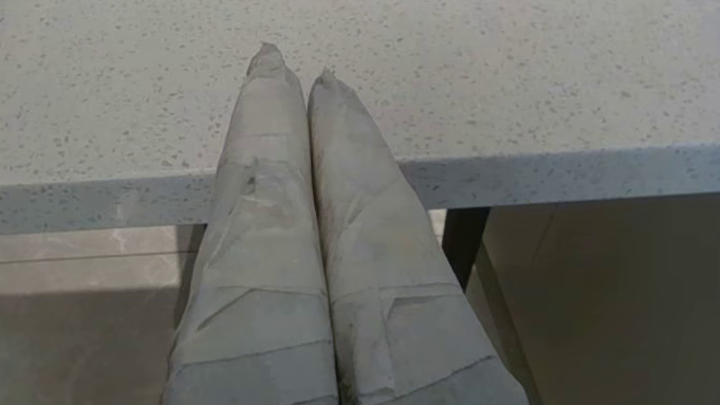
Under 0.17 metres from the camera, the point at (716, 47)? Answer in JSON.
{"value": false}
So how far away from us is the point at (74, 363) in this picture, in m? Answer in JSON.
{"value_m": 1.057}
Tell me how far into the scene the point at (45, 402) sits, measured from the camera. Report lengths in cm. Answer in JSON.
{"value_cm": 101.3}
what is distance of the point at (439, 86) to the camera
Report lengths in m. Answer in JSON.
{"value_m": 0.355}
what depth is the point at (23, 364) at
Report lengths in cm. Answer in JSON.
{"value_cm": 104.1}
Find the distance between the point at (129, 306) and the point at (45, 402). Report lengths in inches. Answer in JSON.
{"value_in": 8.0}
